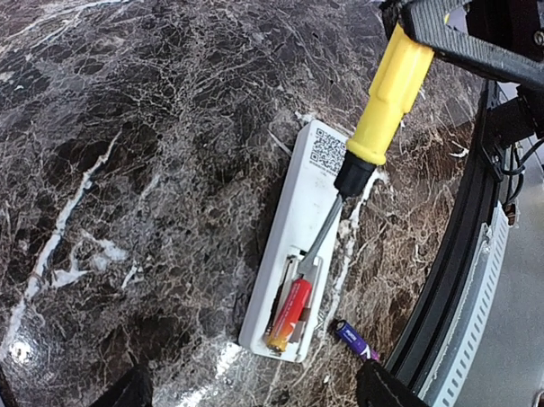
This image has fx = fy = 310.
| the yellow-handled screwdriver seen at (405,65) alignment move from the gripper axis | 5.7 cm to the right, then 10.0 cm up |
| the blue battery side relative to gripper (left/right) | right |
